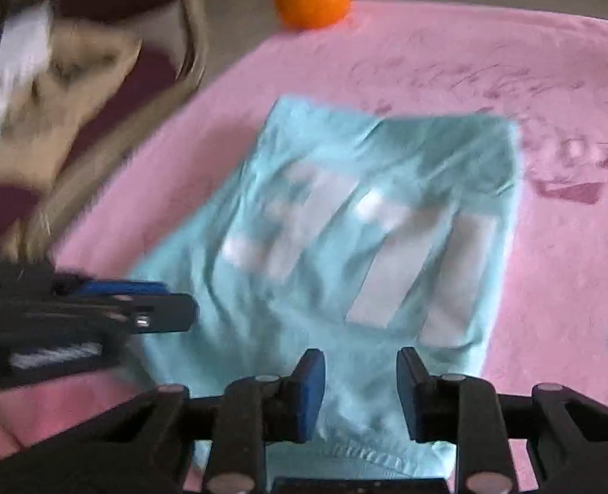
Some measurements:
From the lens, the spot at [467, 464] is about 6 cm away.
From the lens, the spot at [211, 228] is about 27 cm away.
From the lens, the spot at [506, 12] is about 44 cm away.
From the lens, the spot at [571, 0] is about 135 cm away.
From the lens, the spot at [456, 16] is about 45 cm away.
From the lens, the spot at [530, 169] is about 26 cm away.
